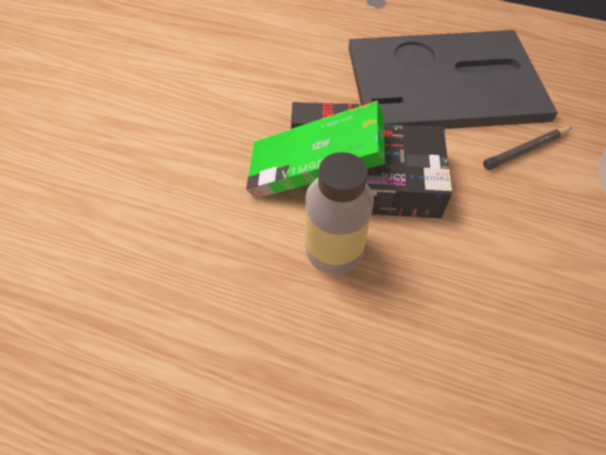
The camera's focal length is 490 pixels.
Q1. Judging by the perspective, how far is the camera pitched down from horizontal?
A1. around 57 deg

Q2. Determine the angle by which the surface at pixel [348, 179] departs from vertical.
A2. around 90 deg

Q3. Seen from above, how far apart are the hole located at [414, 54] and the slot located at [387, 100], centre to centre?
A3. around 0.074 m

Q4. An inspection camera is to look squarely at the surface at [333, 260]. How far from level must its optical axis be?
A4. around 0 deg

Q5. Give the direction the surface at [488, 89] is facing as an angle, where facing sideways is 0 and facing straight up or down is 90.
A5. around 90 deg

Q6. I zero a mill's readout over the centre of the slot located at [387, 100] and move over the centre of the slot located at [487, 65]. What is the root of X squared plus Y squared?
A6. around 0.114 m

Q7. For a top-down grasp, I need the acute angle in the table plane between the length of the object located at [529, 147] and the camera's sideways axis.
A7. around 27 deg

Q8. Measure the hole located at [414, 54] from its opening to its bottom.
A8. around 0.004 m

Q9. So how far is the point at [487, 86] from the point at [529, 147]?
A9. around 0.077 m

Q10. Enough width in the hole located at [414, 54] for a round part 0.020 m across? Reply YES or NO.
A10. YES

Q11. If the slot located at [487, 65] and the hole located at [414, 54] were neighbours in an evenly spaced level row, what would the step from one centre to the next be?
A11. around 0.072 m

